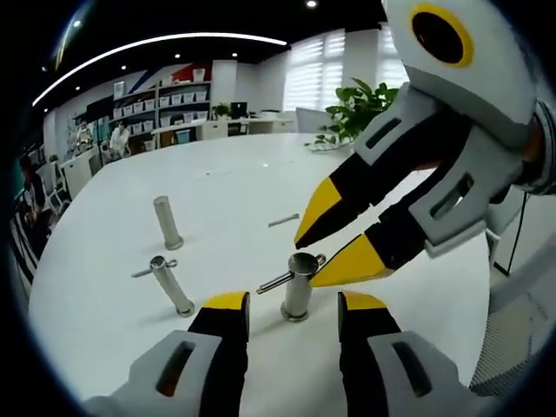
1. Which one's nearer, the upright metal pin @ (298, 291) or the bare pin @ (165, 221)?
upright metal pin
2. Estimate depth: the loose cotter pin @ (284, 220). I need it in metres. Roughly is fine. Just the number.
0.3
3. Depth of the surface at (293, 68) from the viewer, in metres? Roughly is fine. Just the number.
3.3
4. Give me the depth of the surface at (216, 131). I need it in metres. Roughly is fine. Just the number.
2.5
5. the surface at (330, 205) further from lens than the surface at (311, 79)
No.
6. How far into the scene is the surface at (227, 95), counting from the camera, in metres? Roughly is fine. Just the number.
4.3
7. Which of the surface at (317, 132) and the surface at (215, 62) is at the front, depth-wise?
surface at (317, 132)
